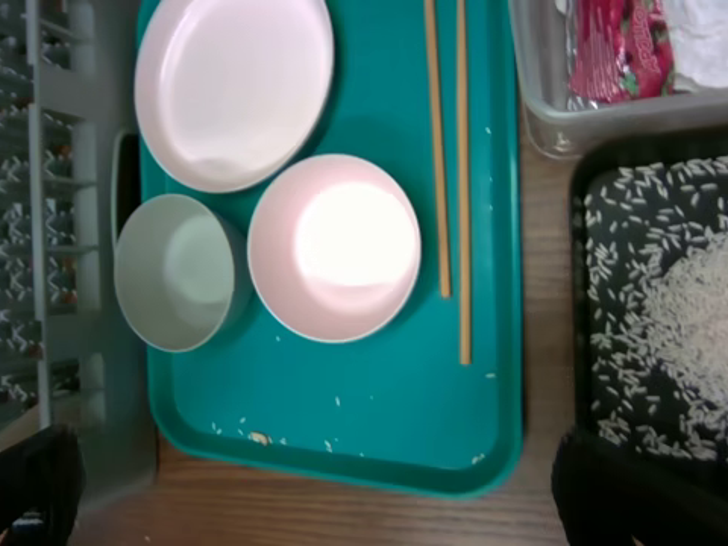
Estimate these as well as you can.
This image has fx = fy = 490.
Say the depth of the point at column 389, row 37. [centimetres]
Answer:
roughly 34.4 cm
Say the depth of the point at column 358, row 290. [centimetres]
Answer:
roughly 35.1 cm
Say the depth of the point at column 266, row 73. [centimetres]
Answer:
roughly 37.5 cm
